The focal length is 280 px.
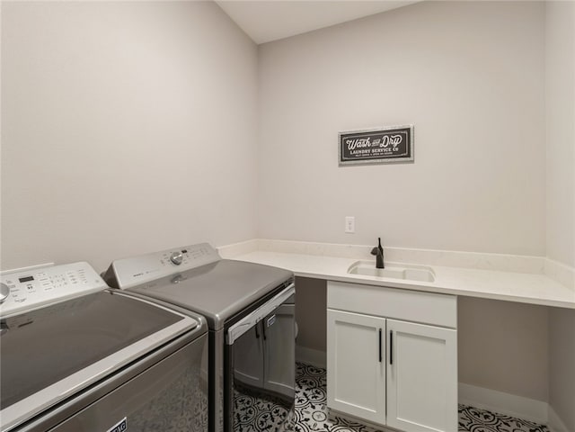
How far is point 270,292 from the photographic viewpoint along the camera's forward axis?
1276mm

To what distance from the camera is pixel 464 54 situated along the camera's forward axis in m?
1.81

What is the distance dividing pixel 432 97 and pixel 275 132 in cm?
122

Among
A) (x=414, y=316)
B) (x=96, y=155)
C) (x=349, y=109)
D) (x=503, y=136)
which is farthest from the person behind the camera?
(x=349, y=109)

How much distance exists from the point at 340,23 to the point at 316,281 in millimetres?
2031

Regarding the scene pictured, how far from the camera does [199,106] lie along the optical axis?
5.93 feet

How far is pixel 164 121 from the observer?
1562 mm

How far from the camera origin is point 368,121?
207cm

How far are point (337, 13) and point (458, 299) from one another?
86.4 inches

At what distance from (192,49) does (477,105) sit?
1.85m

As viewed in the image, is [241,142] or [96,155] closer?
[96,155]

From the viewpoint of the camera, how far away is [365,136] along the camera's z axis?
6.81ft

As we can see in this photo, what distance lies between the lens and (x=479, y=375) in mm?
1815

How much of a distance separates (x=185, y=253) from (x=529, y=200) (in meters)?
2.07

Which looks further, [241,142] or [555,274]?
[241,142]

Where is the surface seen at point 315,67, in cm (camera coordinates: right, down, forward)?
(23, -120, 225)

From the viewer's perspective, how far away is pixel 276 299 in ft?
4.29

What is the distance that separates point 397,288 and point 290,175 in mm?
1274

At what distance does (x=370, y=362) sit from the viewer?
5.08 ft

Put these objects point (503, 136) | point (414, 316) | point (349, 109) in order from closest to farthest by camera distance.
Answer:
1. point (414, 316)
2. point (503, 136)
3. point (349, 109)

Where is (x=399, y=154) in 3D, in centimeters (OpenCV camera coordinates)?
(80, -44, 198)

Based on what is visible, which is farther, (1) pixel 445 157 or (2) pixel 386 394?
(1) pixel 445 157

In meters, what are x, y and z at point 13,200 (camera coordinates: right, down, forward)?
(-0.96, -0.06, 0.97)
